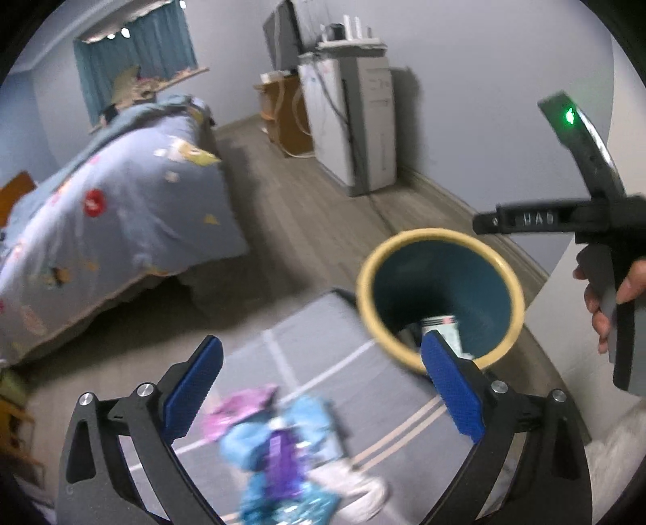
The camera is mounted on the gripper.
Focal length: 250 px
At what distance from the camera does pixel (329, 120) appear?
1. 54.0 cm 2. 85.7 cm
2.
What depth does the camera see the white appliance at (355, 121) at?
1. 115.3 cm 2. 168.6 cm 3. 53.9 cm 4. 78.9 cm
4.
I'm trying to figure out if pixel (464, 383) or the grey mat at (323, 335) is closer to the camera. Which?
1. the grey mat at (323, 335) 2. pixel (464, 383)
2.
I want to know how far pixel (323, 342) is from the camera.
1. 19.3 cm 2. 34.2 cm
2.
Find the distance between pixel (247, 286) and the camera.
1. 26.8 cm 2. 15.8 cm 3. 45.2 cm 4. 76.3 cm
4.
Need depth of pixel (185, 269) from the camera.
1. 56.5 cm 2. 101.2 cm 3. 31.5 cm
1.
